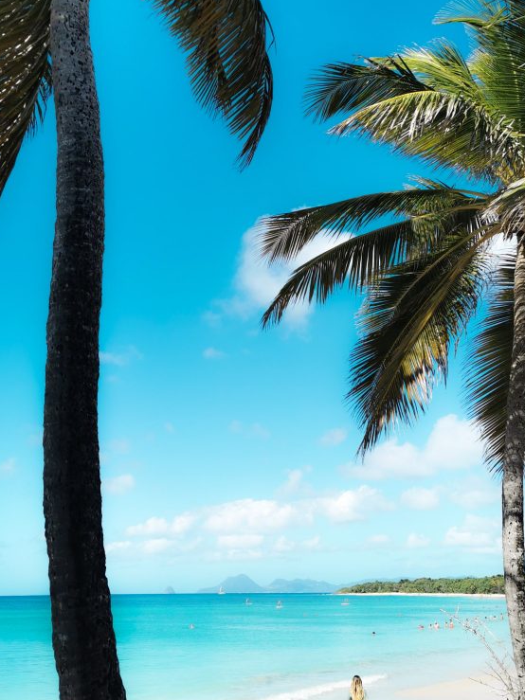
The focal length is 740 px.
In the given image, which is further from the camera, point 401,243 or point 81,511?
point 401,243

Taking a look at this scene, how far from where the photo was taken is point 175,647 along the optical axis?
142 feet

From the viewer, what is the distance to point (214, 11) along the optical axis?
5.91 meters

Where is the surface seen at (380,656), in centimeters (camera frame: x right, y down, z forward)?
(541, 1408, 3344)

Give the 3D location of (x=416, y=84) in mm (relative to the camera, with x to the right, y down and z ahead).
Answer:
(1674, -2881, 7978)

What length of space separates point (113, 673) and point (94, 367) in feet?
4.85

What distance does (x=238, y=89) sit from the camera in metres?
6.35

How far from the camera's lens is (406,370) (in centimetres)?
896

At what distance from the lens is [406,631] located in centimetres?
5020

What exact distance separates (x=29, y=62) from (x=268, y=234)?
349cm

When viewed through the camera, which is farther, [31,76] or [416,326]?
[416,326]

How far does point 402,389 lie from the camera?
9.01 m

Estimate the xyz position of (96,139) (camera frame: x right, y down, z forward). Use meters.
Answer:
(-0.96, -1.21, 4.29)

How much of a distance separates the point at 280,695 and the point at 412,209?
745 inches

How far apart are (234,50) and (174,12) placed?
56 cm

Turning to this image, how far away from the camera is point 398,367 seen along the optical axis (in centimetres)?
831

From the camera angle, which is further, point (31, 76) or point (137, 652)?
point (137, 652)

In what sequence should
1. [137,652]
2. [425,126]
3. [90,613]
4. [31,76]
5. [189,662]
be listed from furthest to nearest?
[137,652], [189,662], [425,126], [31,76], [90,613]

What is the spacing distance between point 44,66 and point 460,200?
4.82 metres

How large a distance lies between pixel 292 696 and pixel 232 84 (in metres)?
20.5

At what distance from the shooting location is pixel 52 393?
3.67 metres

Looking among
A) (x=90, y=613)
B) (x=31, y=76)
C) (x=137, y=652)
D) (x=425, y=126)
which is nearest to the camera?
(x=90, y=613)

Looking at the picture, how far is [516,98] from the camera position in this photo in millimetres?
7717
